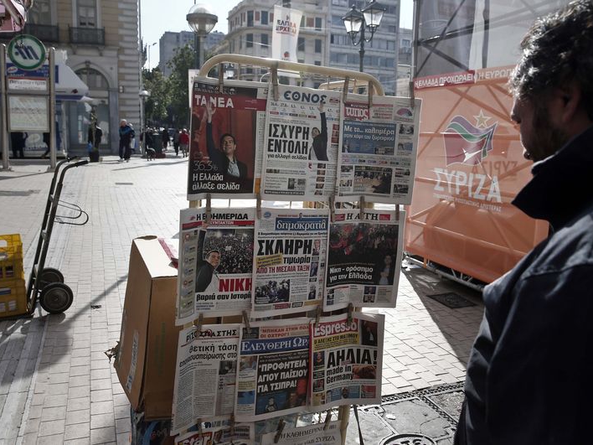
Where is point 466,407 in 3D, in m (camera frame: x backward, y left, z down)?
(-1.52, -0.47, 0.51)

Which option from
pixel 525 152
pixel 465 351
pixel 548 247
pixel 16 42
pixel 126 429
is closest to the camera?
pixel 548 247

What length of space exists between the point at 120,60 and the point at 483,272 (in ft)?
106

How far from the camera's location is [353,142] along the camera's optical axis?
282 centimetres

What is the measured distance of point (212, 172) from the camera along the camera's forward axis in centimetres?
250

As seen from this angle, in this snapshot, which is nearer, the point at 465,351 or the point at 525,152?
the point at 525,152

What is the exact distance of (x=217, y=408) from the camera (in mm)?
2774

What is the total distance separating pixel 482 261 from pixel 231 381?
4.51 metres

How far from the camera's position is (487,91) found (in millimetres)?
6259

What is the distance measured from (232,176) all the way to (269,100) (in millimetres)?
399

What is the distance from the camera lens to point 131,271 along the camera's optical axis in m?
3.22

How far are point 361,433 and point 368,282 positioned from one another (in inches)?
36.9

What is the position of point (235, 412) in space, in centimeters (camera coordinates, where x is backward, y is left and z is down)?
(-277, 31, 96)

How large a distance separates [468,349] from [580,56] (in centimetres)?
430

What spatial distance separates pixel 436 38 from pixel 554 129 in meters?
6.93

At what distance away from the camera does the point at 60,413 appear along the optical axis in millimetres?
3658

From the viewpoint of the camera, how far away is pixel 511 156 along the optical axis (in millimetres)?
5936

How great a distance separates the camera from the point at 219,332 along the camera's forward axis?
2.70 metres

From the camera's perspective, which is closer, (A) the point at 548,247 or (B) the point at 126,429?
(A) the point at 548,247

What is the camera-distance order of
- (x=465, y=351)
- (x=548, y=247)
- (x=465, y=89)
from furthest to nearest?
1. (x=465, y=89)
2. (x=465, y=351)
3. (x=548, y=247)

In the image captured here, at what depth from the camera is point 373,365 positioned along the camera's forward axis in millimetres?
3086

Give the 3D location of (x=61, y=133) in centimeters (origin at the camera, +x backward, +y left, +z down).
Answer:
(-2610, 1126, -426)

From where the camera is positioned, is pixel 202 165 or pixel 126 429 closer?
pixel 202 165
